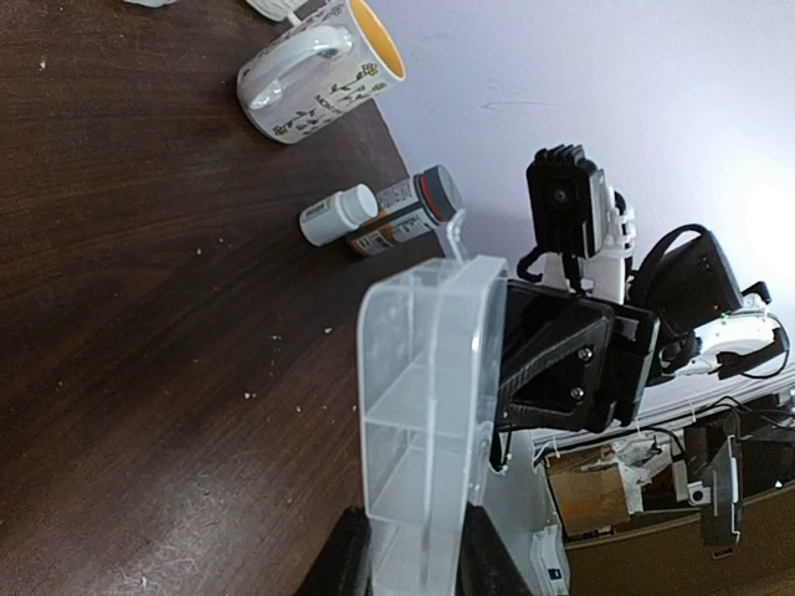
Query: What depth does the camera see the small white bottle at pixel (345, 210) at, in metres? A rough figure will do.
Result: 0.31 m
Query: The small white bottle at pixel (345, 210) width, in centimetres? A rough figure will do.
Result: 3 cm
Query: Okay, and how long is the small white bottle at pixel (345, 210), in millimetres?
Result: 64 mm
